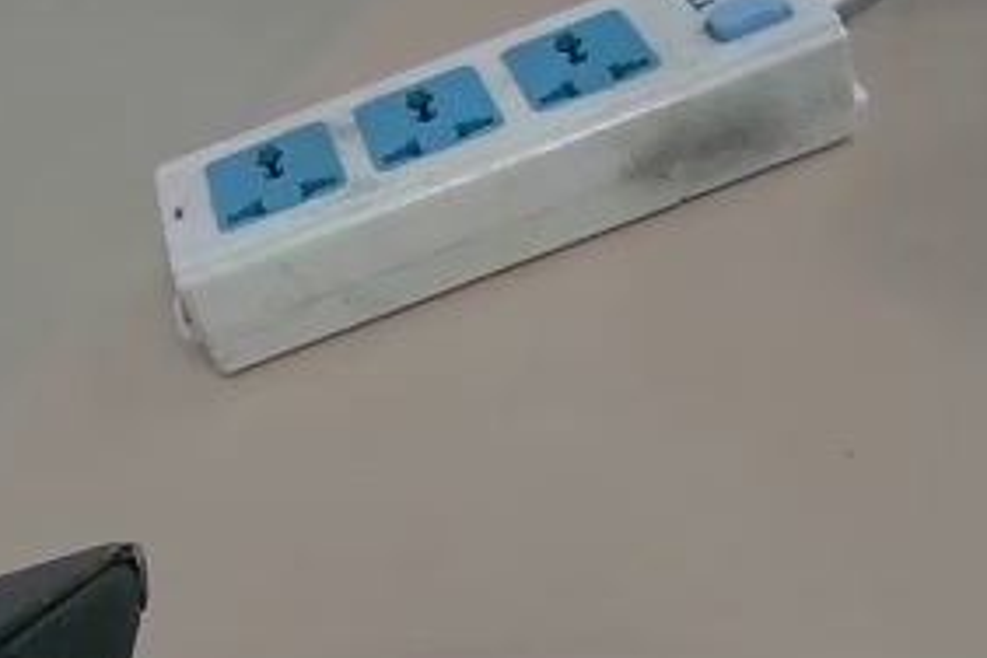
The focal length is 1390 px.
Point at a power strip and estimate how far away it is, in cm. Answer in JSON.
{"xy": [614, 110], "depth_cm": 32.6}
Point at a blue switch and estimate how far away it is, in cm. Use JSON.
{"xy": [754, 12], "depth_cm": 33.1}
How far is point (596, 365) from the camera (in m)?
0.316
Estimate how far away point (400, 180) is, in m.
0.329
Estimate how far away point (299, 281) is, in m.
0.334
